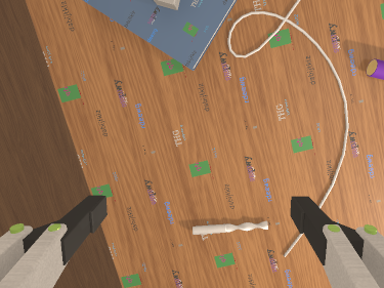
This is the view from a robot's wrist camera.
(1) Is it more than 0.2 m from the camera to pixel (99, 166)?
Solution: yes
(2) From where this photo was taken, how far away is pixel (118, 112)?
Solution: 0.415 m
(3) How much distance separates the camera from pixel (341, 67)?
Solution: 0.361 m
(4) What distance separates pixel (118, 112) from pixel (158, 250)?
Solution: 0.246 m
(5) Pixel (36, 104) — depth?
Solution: 1.076 m
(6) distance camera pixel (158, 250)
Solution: 0.469 m
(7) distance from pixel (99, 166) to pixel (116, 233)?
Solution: 0.122 m
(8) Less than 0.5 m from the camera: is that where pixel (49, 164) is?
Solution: no
